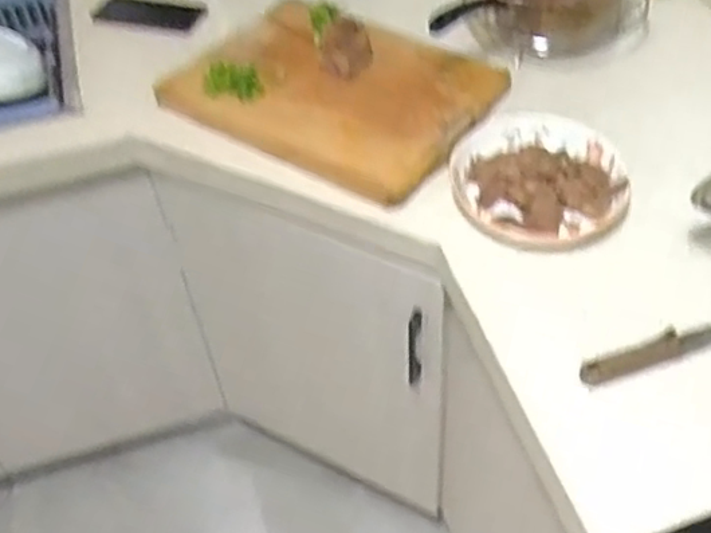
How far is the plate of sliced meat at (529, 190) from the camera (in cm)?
92.0
